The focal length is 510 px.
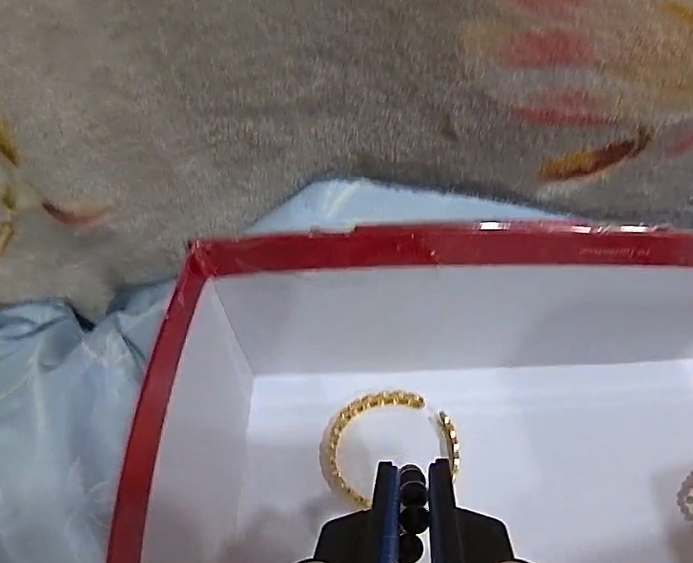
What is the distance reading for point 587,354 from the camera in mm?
223

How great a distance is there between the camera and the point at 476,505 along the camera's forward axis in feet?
0.630

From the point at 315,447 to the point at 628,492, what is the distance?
14.2 centimetres

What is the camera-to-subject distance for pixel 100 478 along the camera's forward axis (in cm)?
20.1

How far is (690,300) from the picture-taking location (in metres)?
0.191

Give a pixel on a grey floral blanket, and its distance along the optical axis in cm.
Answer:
(329, 12), 17.1 cm

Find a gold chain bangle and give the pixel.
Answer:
(343,443)

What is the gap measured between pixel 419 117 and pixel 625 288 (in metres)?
0.113

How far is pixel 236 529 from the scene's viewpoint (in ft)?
0.636

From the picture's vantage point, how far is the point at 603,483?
0.622ft

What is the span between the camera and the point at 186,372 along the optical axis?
170 millimetres

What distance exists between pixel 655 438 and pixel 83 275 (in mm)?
322

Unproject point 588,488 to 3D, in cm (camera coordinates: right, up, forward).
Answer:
(10.4, -8.9, 18.9)

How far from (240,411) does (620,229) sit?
17.6cm

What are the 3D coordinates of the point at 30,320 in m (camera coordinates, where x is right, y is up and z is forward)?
(-0.212, -0.019, 0.292)

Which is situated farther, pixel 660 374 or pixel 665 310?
pixel 660 374

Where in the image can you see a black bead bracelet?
(412, 510)

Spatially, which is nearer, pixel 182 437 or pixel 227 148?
pixel 182 437

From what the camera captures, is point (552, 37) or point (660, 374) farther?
point (660, 374)

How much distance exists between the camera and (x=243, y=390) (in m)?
0.226

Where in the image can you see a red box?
(147, 402)
